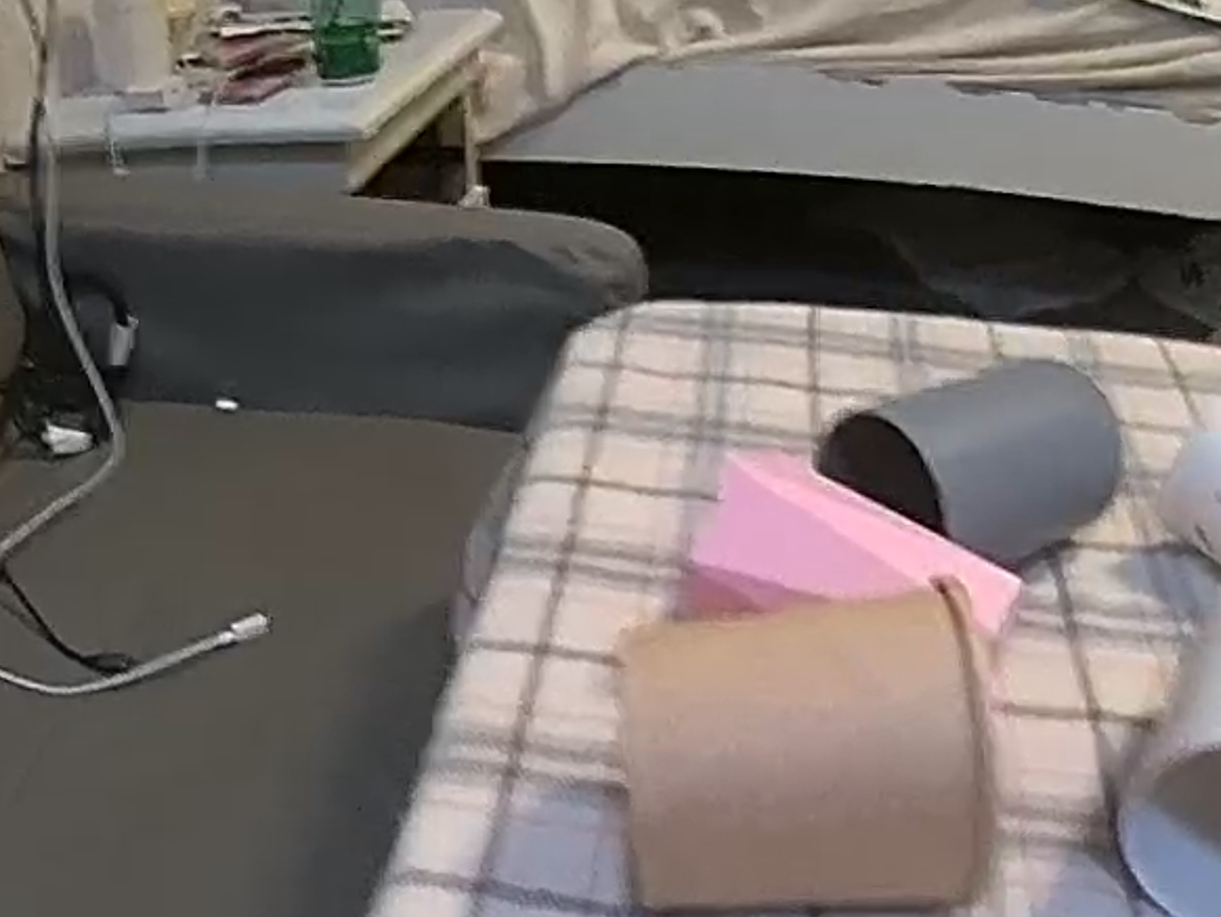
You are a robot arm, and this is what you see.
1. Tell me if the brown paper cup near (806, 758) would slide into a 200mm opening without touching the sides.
Yes.
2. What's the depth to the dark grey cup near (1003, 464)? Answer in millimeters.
425mm.
